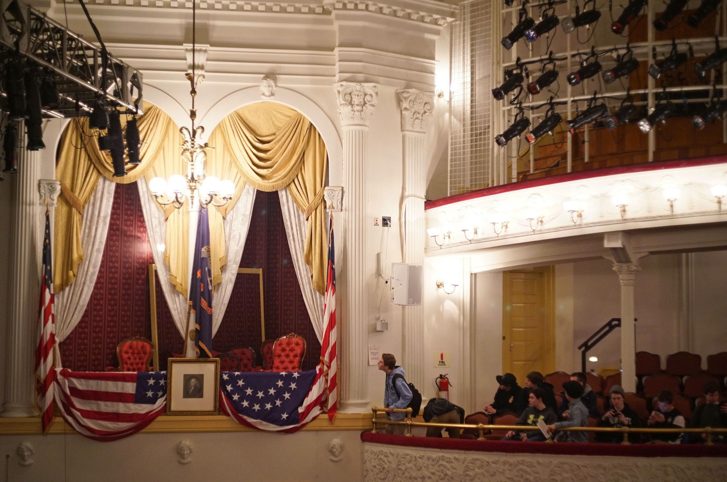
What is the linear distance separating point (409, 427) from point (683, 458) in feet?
9.44

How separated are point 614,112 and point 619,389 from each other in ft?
14.6

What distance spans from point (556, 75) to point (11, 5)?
21.7 ft

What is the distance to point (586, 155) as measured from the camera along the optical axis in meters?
9.98

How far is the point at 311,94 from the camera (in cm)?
1012

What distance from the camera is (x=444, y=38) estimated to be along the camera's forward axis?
36.5ft

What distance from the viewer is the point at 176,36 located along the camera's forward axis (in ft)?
32.7

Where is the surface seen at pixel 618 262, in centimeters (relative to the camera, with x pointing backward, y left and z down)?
(-904, -304, 25)

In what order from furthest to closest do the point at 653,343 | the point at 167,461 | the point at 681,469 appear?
the point at 653,343 → the point at 167,461 → the point at 681,469

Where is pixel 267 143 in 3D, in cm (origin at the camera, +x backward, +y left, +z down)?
(-1039, 131, -133)

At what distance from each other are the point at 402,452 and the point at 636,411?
8.62 ft

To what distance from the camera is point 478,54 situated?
11.1 metres

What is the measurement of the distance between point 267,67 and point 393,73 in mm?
1679

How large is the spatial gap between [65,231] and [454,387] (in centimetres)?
552

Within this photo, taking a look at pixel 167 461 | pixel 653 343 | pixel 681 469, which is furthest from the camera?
pixel 653 343

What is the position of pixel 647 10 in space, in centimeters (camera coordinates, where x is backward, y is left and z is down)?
(-1258, -470, -382)

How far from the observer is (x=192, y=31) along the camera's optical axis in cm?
980

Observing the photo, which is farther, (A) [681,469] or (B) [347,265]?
(B) [347,265]

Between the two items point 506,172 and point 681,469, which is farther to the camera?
point 506,172

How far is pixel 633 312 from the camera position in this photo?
367 inches

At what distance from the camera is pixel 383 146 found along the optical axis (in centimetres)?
1009

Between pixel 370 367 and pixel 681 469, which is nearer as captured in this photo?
pixel 681 469

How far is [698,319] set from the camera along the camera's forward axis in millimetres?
11828
